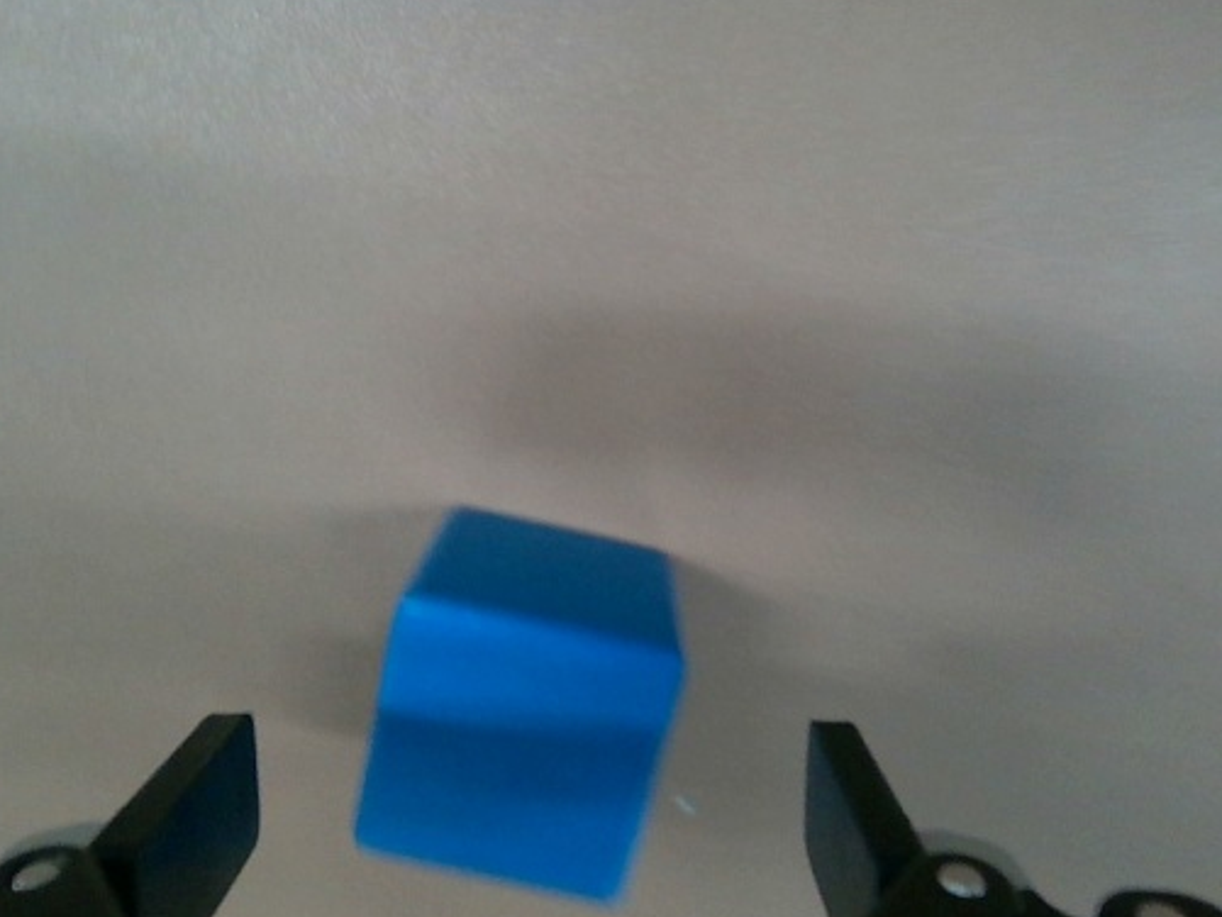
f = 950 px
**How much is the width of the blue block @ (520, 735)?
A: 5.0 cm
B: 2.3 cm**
A

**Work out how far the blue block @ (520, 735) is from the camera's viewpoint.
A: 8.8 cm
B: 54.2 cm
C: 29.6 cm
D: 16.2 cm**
D

